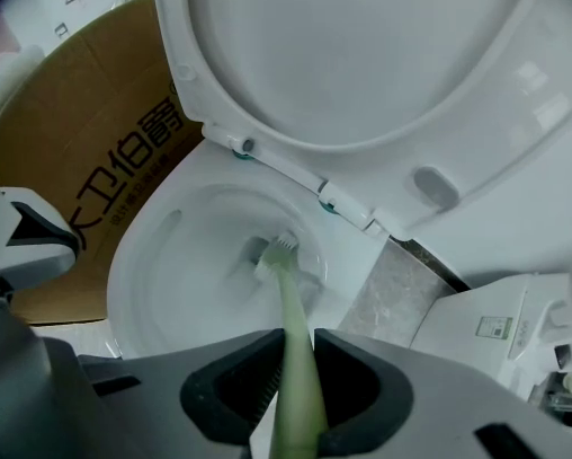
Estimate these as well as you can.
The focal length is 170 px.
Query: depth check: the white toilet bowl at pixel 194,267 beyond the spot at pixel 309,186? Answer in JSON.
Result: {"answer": true}
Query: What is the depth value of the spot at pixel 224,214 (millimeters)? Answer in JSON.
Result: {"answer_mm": 360}
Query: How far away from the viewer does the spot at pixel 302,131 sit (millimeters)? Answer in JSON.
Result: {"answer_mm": 170}
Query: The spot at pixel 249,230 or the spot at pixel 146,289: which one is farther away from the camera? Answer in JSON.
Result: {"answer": "spot at pixel 249,230"}
